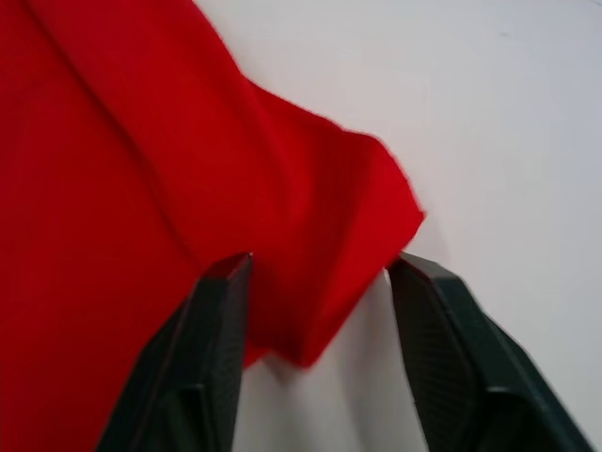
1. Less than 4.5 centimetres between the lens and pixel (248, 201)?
No
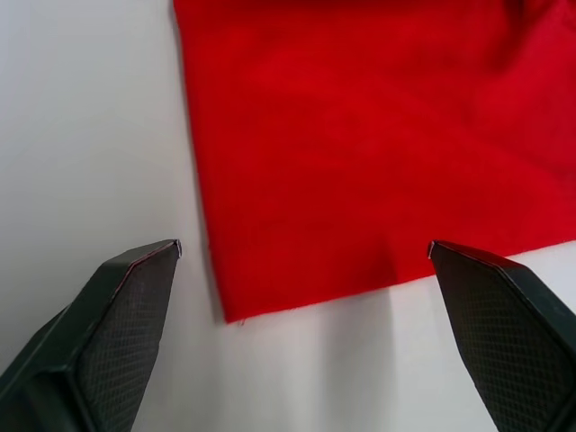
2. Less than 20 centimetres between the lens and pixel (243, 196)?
Yes
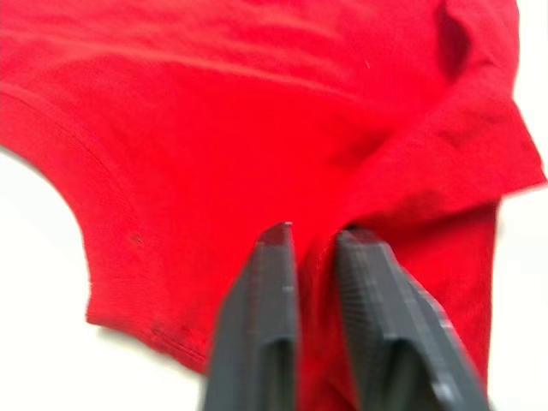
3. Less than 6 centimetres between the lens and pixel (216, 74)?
No
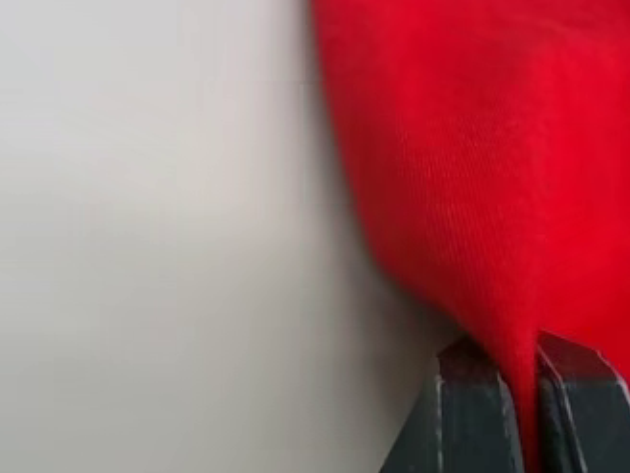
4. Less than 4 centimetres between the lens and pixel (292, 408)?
No
